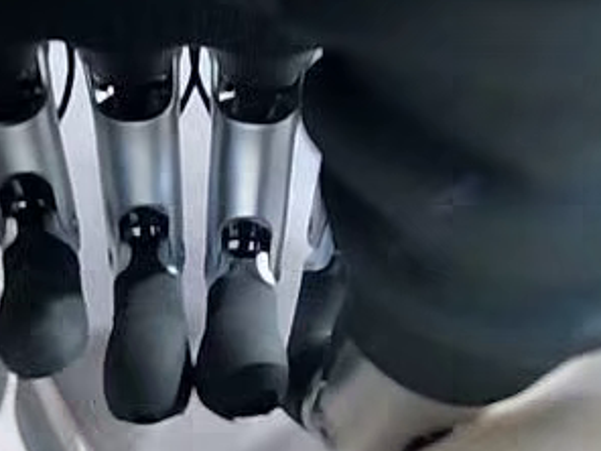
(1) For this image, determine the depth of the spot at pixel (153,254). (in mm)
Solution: 144 mm.
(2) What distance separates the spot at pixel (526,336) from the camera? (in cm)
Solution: 7.0 cm.
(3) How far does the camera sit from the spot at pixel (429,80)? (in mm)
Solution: 53 mm.
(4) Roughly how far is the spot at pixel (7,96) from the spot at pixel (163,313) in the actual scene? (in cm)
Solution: 5.4 cm.
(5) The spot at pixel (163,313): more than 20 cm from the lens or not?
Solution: Nope.
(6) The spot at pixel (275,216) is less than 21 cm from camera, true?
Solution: Yep.
